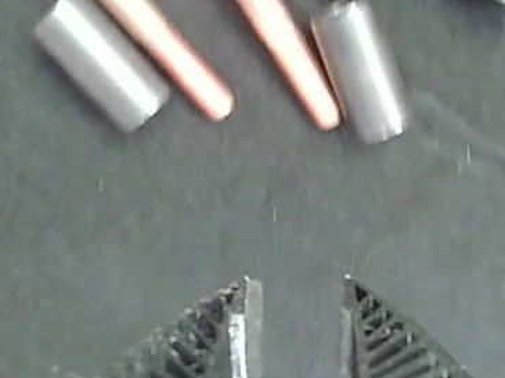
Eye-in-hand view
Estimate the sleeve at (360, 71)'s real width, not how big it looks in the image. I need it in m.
about 0.018 m
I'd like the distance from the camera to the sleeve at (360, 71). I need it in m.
about 0.169 m
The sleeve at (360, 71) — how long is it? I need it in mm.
about 40 mm
